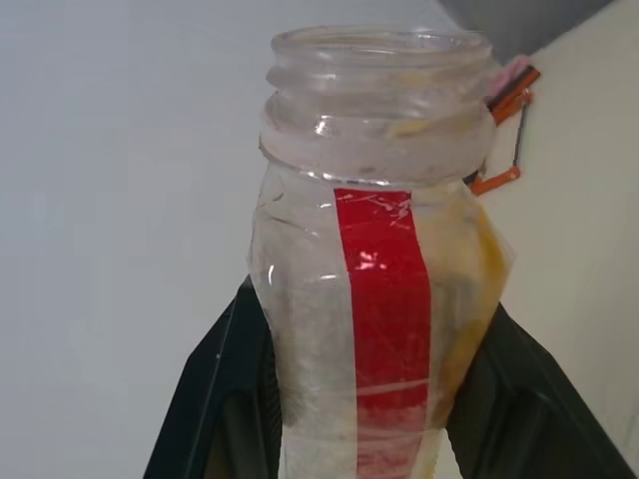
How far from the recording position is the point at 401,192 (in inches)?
2.58

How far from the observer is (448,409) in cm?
7.2

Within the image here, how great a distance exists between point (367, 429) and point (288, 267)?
1.37 inches

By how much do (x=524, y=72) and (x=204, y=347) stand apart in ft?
2.234

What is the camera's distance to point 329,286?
0.059 meters

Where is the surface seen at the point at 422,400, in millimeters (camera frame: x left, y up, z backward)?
(-18, -28, -68)

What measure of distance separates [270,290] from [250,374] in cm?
1.3

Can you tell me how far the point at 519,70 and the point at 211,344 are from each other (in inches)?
27.22

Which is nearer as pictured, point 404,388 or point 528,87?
point 404,388

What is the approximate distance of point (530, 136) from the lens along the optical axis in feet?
1.647

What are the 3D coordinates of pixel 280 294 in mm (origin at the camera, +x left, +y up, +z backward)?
(6, -9, -63)

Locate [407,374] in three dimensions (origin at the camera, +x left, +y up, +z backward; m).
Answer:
(-0.014, -0.022, -0.064)

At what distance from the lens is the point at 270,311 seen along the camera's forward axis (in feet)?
0.216

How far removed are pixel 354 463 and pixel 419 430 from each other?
15mm

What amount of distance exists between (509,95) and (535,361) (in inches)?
24.89

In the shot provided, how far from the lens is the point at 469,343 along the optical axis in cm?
6.3

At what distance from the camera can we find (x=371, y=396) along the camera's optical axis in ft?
0.220

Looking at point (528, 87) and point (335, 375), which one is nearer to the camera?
point (335, 375)

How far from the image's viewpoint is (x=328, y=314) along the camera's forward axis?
0.061m

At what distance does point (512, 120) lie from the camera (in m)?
0.565
